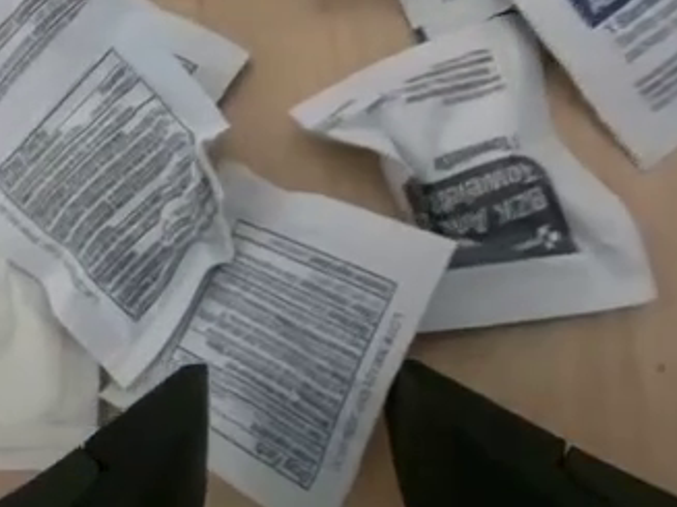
The range from the camera to the surface at (367, 412) is one hundred fifteen millimetres.
The surface at (533, 321) sits one hundred twenty-two millimetres from the camera.
Along the camera's viewing axis, the surface at (282, 104) is one hundred thirty-two millimetres out.
